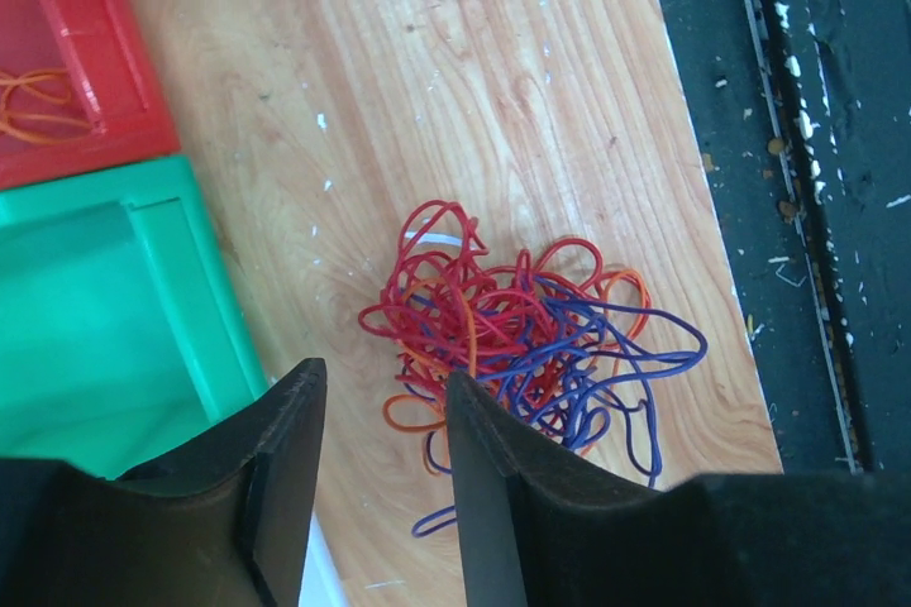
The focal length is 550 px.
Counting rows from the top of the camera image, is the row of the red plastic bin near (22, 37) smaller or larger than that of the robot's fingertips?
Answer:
smaller
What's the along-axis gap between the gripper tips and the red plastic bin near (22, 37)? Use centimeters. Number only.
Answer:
14.8
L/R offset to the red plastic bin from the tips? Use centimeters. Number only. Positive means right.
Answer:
-15.6
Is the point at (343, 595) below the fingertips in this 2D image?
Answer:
yes
